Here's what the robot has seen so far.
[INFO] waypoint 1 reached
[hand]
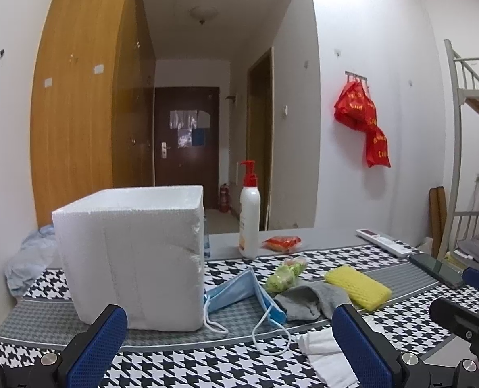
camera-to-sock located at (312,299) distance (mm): 330
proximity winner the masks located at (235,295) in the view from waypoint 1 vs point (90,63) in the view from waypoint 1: masks located at (235,295) in the view from waypoint 1
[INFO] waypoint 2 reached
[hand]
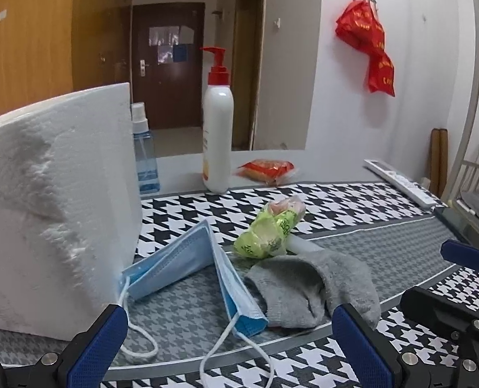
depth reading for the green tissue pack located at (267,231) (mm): 214
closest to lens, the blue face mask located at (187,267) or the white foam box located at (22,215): white foam box
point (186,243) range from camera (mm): 194
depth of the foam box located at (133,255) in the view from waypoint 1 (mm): 245
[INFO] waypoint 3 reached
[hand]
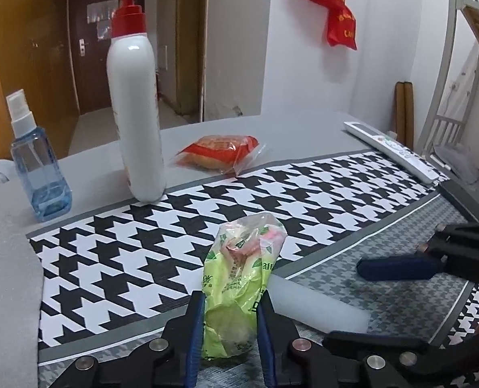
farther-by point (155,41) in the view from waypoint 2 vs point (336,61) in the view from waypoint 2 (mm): 1746
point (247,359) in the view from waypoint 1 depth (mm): 230
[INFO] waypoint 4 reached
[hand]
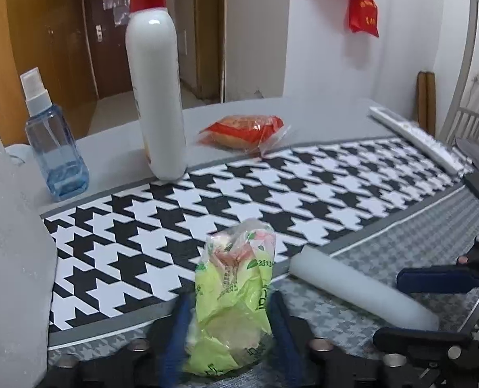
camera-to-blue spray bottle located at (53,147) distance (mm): 170
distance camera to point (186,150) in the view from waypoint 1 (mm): 3851
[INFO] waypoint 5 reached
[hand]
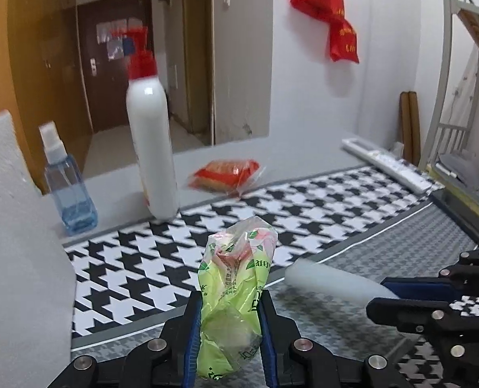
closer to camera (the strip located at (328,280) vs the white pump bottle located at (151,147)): strip
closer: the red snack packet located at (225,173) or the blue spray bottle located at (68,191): blue spray bottle
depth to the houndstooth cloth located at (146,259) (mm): 209
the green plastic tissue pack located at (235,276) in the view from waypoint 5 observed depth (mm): 110
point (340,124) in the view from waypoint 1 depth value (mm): 1514
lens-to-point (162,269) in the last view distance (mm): 199
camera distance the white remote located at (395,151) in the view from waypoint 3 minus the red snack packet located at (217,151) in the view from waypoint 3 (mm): 77
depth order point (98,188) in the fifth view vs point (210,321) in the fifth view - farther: point (98,188) in the fifth view
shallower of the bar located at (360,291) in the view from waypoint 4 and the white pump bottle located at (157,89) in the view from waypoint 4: bar
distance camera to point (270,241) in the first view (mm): 563
